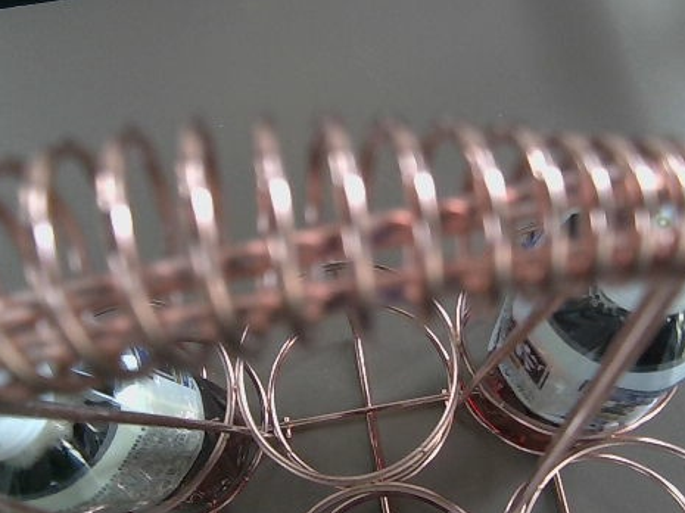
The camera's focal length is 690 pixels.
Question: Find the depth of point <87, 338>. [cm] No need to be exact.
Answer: 11

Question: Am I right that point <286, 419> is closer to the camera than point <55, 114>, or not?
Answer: Yes

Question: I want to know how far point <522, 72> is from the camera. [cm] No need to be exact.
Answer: 44

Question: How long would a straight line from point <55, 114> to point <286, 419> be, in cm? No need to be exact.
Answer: 26

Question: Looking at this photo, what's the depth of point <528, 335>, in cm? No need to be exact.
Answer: 20

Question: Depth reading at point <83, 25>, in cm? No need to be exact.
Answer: 49

